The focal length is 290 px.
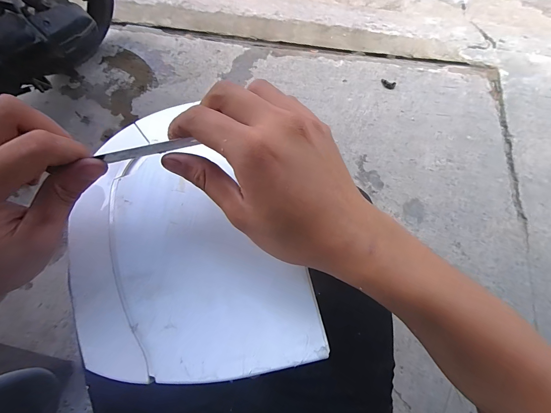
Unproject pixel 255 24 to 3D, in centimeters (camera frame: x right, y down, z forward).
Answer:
(-9.1, -82.2, 131.1)

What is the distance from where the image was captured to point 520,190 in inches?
43.03

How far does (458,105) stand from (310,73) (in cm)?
64.3

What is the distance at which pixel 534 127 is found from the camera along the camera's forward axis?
1.179 m

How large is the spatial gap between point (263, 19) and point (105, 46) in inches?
27.56

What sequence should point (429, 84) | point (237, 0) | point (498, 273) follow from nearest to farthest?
1. point (498, 273)
2. point (429, 84)
3. point (237, 0)

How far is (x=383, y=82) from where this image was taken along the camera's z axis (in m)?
1.248

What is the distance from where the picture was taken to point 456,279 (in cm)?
20.0

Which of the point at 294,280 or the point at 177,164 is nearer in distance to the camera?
the point at 177,164

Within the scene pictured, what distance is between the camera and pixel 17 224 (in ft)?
0.570

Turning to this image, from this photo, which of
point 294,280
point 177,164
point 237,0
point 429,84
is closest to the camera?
point 177,164

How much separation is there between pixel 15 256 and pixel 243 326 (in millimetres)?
150

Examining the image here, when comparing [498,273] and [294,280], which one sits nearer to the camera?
[294,280]

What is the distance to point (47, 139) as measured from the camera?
0.156 metres

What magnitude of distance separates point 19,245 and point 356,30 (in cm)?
152.8

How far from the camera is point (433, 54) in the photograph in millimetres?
1319

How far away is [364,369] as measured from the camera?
43.8 cm

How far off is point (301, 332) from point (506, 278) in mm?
1092

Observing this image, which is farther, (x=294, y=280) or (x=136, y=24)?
(x=136, y=24)

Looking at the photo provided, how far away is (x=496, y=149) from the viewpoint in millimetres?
1147

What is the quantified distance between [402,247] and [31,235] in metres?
0.232

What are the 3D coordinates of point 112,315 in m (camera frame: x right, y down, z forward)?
(-0.122, 0.082, 0.217)

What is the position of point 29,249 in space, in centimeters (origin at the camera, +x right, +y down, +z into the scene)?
(-15.2, 2.7, 17.9)
